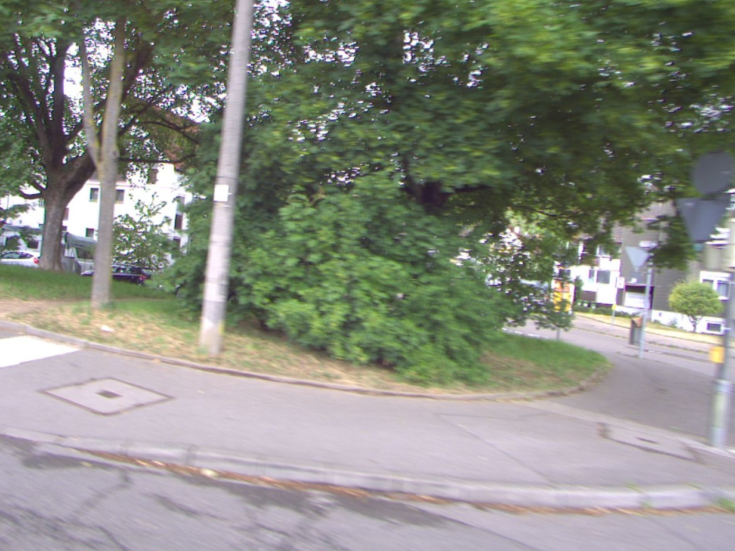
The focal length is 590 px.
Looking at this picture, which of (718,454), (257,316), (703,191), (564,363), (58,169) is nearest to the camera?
(718,454)

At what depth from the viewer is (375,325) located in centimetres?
775

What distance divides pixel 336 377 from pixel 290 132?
11.4 feet

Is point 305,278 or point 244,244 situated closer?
point 305,278

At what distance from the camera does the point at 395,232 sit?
8.78 meters

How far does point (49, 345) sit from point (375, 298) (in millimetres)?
4384

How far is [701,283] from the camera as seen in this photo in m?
36.9

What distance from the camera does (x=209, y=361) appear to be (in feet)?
24.2

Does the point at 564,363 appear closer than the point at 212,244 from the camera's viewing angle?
No

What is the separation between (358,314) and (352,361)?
0.62 meters

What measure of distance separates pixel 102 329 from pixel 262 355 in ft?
7.72

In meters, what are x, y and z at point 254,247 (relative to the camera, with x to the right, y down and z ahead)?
(-1.83, -0.44, 9.36)

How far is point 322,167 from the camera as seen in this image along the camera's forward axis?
8564mm

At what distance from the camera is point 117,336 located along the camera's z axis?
7.92 m

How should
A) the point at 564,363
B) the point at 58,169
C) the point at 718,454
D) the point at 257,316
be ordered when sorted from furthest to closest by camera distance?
the point at 58,169
the point at 564,363
the point at 257,316
the point at 718,454

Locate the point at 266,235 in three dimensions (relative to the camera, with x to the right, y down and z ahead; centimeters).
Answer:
(-168, -63, 963)

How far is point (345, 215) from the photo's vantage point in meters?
8.38

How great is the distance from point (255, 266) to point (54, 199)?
13291mm

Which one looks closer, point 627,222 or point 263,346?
point 263,346

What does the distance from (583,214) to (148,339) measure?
12490 millimetres

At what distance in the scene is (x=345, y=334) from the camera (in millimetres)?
8710

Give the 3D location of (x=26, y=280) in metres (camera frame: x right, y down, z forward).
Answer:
(-8.50, 0.13, 13.88)

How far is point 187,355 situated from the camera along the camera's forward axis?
24.5ft
